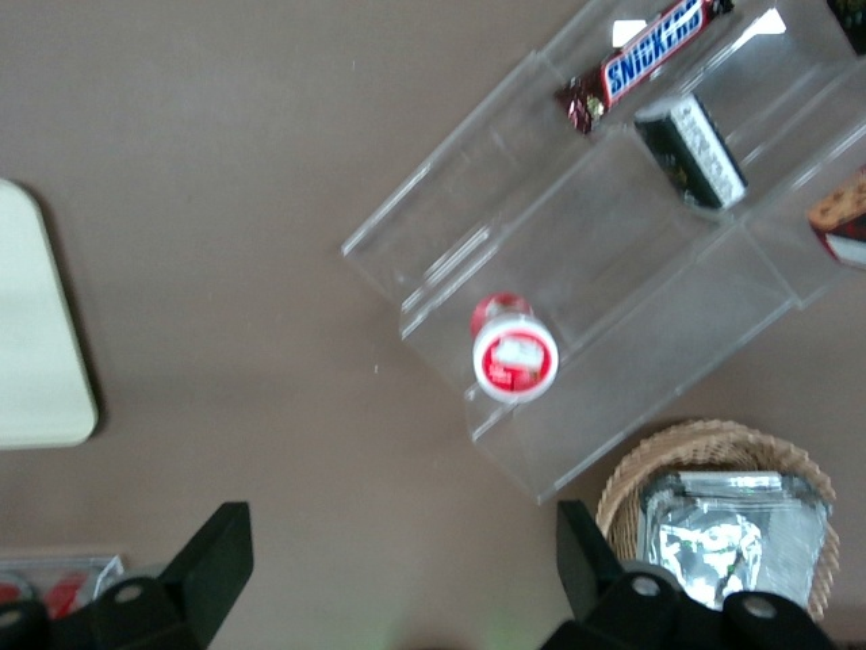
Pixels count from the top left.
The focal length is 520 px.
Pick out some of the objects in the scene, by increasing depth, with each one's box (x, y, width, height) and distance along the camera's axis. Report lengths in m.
white and red bottle: [471, 292, 88, 112], 0.337 m
Snickers candy bar: [556, 0, 177, 133], 0.407 m
woven wicker basket: [597, 421, 242, 199], 0.504 m
silver foil packet: [637, 473, 192, 136], 0.507 m
white plastic board: [0, 180, 97, 268], 0.533 m
clear plastic tray: [0, 555, 124, 64], 0.580 m

